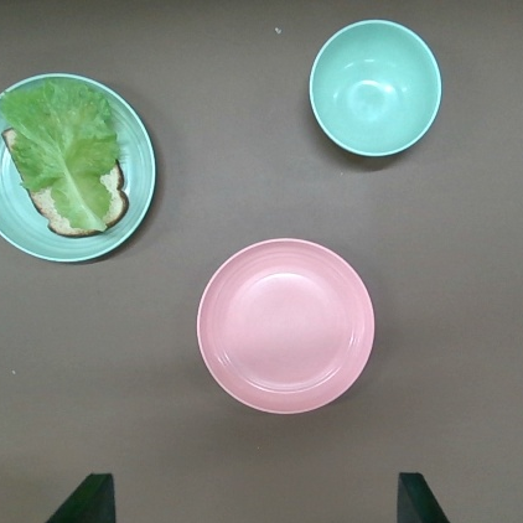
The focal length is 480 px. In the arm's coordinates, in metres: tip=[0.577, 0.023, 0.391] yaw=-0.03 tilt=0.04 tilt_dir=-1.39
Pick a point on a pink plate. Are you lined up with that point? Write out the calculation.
Pink plate: pixel (285, 310)
Going straight down, the gripper lands at: (276, 313)
Offset right in the image ≈ 0.011 m
Offset up in the image ≈ 0.003 m
Image right, in the arm's axes = (cos(yaw), sin(yaw)) = (cos(-0.03), sin(-0.03)) = (1.000, -0.030)
Image up, in the arm's axes = (-sin(yaw), cos(yaw)) = (0.030, 1.000)
Move = offset right × image right + offset up × image up = 0.011 × (1.000, -0.030) + 0.003 × (0.030, 1.000) = (0.011, 0.003) m
New position = tip + move = (0.577, 0.023) + (0.011, 0.003) = (0.588, 0.026) m
Distance to move = √(0.011² + 0.003²) = 0.011 m
Lined up (within 0.02 m)? 0.011 < 0.02, so yes
